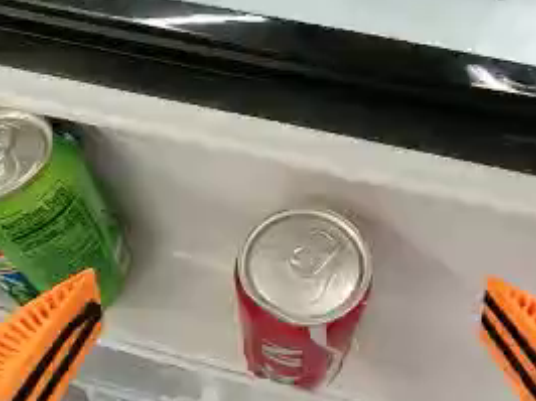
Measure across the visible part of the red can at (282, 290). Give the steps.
Real size: about 5.0 cm
Opposite edges: (237, 279), (362, 311)
Apparent size = sqrt((362 - 237)^2 + (311 - 279)^2) = 129 px
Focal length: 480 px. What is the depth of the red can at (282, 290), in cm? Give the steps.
Distance from the camera = focal length * real size / apparent size = 480 * 5.0 / 129 = 18.6 cm
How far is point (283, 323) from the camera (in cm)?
18.1
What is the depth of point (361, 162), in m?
0.181
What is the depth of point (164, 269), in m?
0.292
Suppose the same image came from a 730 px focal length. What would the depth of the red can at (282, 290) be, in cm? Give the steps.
Distance from the camera = focal length * real size / apparent size = 730 * 5.0 / 129 = 28.3 cm
